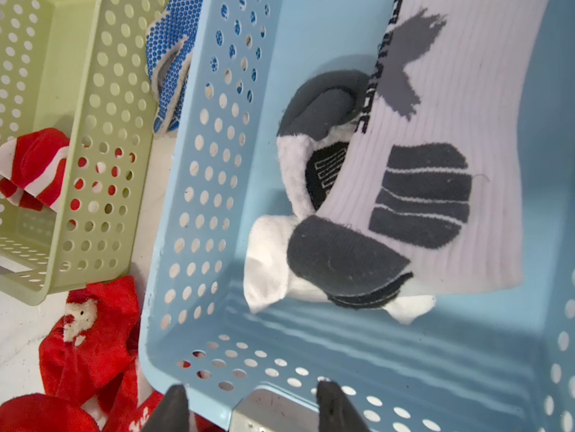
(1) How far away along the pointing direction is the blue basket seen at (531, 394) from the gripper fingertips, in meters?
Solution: 0.052 meters
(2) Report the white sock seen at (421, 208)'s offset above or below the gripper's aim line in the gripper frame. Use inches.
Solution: Up 1.0 inches
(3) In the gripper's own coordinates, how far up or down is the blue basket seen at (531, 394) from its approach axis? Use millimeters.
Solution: Down 67 millimeters
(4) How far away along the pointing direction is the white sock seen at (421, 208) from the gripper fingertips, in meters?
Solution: 0.076 meters
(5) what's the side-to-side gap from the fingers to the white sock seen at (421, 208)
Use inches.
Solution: Right 3.2 inches
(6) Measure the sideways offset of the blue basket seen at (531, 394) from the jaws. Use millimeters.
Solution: Right 150 millimeters
